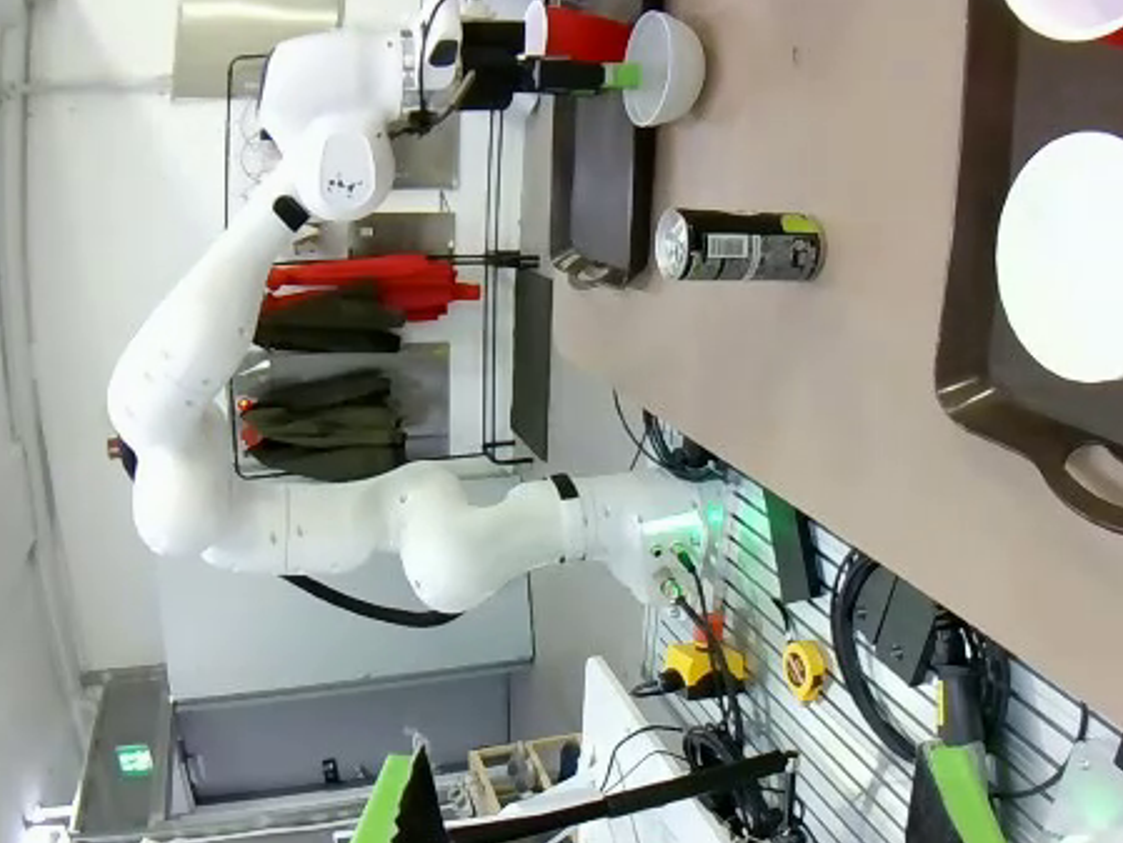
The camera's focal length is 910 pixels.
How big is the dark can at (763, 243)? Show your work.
Physical size ~ 12.4 cm
Endpoints: (656, 243), (824, 243)
Apparent size = 824 - 656 = 168 px
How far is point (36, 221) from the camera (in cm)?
339.3
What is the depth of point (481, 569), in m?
1.04
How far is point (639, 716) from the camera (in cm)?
131.0
